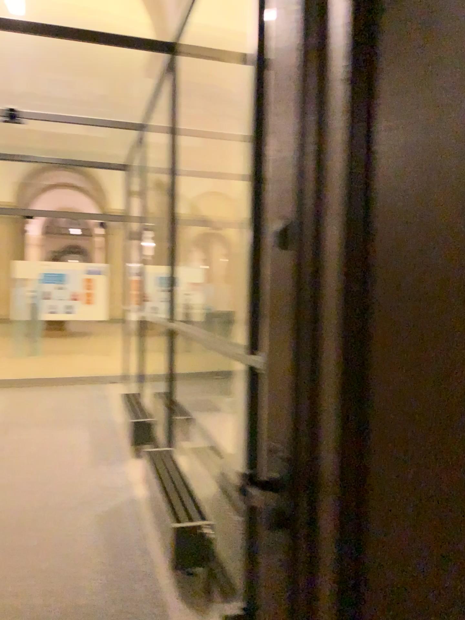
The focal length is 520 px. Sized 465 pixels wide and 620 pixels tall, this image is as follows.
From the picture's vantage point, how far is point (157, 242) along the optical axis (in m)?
3.94

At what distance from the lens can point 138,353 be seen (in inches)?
161

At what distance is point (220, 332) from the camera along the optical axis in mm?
2484

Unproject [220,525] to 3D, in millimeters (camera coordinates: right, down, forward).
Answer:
(-57, 1129, 2623)

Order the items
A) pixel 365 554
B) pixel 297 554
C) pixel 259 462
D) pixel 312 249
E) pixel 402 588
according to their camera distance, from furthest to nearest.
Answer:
1. pixel 259 462
2. pixel 297 554
3. pixel 312 249
4. pixel 365 554
5. pixel 402 588

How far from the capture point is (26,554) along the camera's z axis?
8.71ft

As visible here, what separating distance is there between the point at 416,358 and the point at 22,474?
12.4ft

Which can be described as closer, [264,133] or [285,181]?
[285,181]

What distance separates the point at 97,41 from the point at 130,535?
3.26 metres

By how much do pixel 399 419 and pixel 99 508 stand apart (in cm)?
298

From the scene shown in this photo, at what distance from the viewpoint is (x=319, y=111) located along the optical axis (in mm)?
793

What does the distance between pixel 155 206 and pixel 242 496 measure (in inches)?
130

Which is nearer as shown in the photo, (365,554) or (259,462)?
(365,554)

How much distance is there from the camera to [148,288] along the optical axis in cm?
404

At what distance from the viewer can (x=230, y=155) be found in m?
3.36

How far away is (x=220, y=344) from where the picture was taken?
235cm

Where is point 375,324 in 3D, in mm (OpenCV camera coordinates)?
(186, 28, 669)

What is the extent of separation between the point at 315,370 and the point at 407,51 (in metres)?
0.46

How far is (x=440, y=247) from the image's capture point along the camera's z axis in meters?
0.59

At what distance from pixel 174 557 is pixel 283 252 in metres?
2.14

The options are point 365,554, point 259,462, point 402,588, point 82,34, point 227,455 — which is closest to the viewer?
point 402,588

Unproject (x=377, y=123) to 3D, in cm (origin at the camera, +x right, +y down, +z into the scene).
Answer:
(19, -23, 67)
